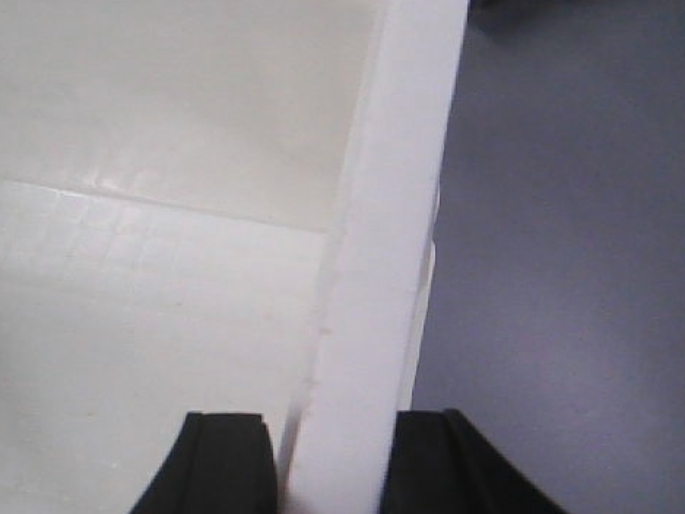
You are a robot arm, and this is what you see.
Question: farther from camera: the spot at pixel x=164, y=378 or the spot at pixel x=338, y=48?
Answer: spot at pixel x=164, y=378

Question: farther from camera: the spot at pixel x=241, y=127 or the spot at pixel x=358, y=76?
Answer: spot at pixel x=241, y=127

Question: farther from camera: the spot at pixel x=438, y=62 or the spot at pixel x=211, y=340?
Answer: spot at pixel x=211, y=340

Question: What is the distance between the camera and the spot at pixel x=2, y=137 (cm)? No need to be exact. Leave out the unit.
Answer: 34

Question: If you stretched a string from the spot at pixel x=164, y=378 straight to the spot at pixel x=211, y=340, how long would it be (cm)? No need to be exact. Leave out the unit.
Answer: 3

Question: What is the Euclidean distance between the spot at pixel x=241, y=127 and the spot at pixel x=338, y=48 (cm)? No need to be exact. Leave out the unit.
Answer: 7

